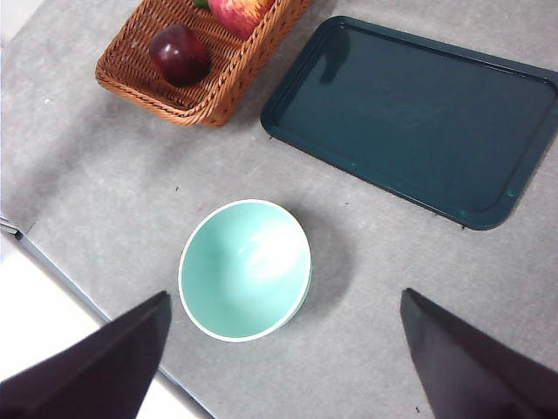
1. Can you tell me whether the tray located at [418, 122] or the bowl located at [245, 270] is closer to the gripper's fingertips?
bowl
2. In this gripper-camera view, which is closer to the fingertips: the plum or the basket located at [210, 97]?
basket
